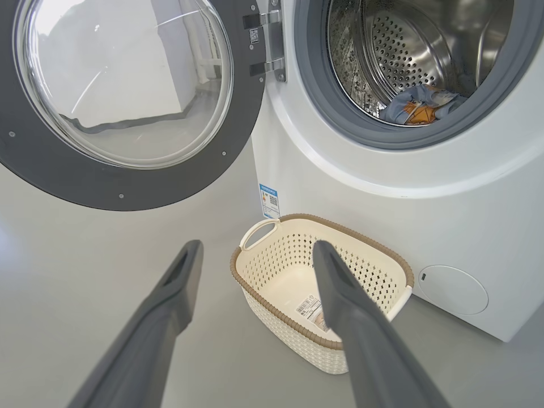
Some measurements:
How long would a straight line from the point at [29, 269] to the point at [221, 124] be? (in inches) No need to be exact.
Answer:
27 in
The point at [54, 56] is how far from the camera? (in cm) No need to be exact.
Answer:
30 cm
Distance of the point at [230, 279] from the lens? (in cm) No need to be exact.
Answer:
64 cm
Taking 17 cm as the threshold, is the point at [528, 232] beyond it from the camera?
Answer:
yes
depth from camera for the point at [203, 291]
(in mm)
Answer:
609 mm
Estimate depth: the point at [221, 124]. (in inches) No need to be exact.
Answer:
18 in
